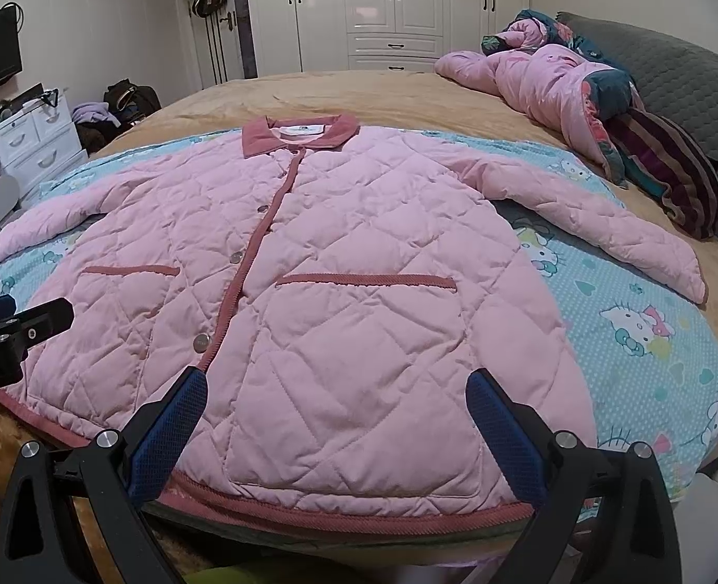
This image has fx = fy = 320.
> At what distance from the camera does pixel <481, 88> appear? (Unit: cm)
114 centimeters
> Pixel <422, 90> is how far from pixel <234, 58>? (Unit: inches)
92 inches
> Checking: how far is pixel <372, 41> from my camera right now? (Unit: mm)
2026 millimeters
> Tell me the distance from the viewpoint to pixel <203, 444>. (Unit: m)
0.16 meters
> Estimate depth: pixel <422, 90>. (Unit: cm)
107 centimeters
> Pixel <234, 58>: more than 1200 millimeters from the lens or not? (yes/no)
yes
